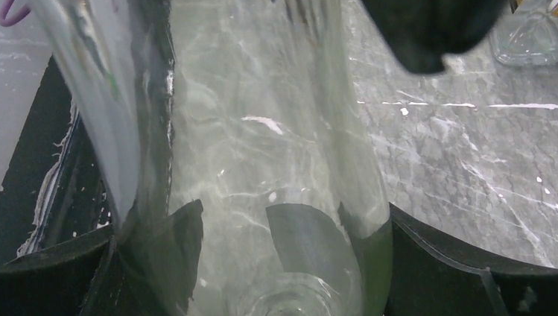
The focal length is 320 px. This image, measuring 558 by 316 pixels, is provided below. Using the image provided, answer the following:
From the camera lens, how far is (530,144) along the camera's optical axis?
0.888 ft

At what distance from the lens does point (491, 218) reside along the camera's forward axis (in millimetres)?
253

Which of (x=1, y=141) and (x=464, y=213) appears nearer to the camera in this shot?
(x=464, y=213)

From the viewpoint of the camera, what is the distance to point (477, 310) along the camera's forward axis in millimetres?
58

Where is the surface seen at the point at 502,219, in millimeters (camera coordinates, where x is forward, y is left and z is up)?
(252, -180, -49)

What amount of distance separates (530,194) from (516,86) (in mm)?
103

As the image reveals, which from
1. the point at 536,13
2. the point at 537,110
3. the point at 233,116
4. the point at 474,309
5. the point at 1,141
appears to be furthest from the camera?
the point at 1,141

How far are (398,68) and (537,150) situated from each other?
14.0cm

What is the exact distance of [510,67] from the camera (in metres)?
0.299

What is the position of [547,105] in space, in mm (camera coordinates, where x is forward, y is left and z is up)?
(281, -242, 47)

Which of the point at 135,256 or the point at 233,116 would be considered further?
the point at 233,116

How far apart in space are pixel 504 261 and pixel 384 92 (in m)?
0.252

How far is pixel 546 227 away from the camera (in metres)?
0.246

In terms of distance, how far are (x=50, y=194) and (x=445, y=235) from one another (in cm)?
33.6

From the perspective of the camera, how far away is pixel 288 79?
0.173m

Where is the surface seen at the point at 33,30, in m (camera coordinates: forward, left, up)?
(0.383, 0.286, 0.149)

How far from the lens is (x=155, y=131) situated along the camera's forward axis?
153 millimetres

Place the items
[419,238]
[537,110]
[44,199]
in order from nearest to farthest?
[419,238] < [537,110] < [44,199]

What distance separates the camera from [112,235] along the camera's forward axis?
9.4cm

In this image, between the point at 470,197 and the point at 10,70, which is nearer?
the point at 470,197

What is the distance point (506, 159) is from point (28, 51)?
1.651ft

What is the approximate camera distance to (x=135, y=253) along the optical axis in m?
0.101

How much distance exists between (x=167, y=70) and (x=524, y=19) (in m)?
0.286
